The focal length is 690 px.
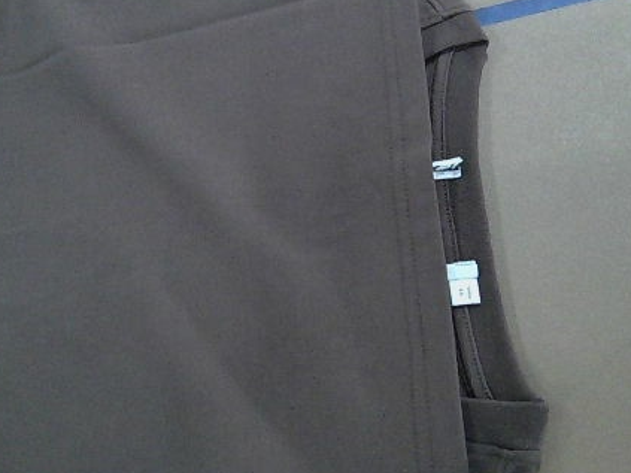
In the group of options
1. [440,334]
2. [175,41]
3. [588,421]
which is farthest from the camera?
[175,41]

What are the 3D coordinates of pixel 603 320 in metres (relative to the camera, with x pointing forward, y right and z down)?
(0.275, 0.115, 0.033)

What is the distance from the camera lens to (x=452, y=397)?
284 mm

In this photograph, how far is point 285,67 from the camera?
363mm

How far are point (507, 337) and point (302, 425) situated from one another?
0.318ft

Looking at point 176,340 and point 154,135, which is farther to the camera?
point 154,135

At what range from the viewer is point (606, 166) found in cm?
29.3

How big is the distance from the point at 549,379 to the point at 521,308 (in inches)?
1.22

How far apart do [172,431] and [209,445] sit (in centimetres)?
2.1

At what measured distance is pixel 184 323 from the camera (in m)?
0.34

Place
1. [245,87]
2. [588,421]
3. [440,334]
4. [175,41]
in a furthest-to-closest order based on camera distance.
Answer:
[175,41], [245,87], [440,334], [588,421]

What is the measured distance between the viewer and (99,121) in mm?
393

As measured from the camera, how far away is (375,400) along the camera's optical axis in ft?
0.97

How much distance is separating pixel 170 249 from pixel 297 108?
0.319ft

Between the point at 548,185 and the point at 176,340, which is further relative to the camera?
the point at 176,340

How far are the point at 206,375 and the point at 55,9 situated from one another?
0.26 metres

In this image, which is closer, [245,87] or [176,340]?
[176,340]

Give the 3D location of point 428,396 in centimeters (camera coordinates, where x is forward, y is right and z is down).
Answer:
(28.9, 4.8, 6.7)

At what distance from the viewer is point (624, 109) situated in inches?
11.70

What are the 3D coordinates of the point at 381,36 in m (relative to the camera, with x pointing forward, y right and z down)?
(0.349, 0.033, -0.101)

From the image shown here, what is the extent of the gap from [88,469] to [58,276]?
0.10 meters

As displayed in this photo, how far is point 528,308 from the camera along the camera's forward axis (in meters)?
0.29

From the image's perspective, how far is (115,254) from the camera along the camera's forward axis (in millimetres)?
362
